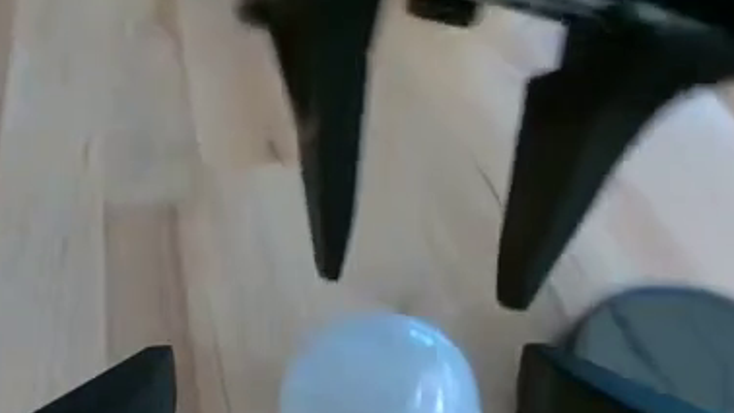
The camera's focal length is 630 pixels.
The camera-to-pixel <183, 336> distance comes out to 22 centimeters.
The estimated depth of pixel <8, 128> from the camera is 28 centimeters.
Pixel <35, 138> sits 28 centimeters from the camera.
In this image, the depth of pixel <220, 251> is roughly 25 centimeters.
